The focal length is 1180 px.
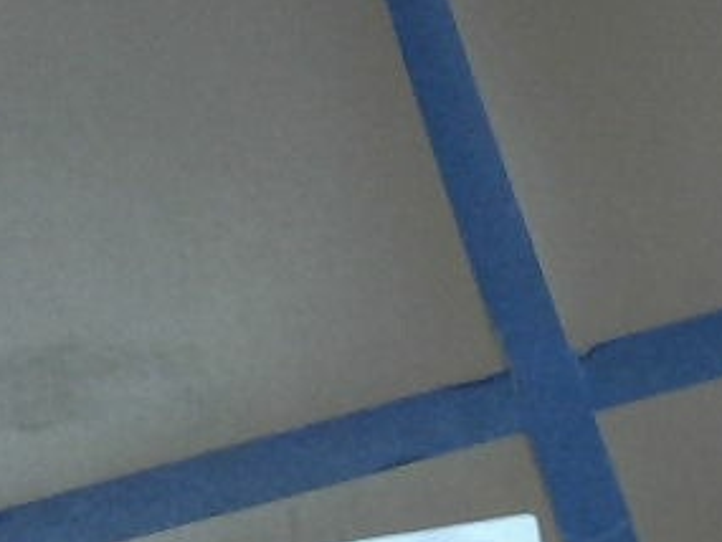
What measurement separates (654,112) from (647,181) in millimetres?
12

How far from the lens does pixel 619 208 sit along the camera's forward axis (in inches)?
7.17

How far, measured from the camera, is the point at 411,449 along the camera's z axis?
0.560 ft

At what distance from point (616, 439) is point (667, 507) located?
0.012 meters

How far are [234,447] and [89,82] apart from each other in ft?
0.242

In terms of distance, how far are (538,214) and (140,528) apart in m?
0.077

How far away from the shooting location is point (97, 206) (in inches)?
7.78

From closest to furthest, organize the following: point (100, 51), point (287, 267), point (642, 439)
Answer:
point (642, 439) < point (287, 267) < point (100, 51)

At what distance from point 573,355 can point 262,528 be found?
0.052 meters

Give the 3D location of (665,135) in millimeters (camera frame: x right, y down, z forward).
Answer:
(47, -21, 186)

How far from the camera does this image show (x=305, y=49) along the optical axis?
0.205 meters

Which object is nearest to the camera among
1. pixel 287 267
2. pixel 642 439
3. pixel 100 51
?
pixel 642 439

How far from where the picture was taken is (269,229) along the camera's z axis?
19.0 centimetres

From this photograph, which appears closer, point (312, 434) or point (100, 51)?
point (312, 434)

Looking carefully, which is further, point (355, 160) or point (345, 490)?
point (355, 160)

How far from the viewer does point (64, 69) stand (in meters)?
0.211

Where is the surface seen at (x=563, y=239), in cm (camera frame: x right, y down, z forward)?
(3.1, -0.5, 18.2)

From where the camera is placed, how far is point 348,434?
17.3cm

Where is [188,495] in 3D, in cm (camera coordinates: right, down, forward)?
(-2.6, 3.3, 17.3)

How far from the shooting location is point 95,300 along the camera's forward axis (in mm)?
190

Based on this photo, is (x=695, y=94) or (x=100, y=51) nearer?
(x=695, y=94)

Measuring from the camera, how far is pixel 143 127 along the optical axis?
0.203 metres

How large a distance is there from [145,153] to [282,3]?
0.036 m
